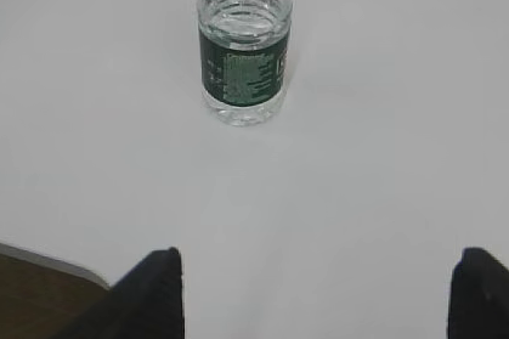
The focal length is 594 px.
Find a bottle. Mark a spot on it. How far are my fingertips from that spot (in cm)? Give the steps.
Where the fingertips would meet: pixel (314, 269), depth ≈ 12.1 cm
Bottle: pixel (245, 11), depth ≈ 35.8 cm
Forward = object depth − fingertip depth = 35.8 − 12.1 = 23.7 cm
Right of the fingertips ≈ -4.3 cm
Down from the fingertips ≈ -10.5 cm
Distance = √(forward² + right² + down²) = √(23.7² + (-4.3)² + (-10.5)²) = 26.3 cm
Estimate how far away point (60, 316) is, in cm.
105.0
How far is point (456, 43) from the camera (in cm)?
51.7
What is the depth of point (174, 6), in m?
0.499
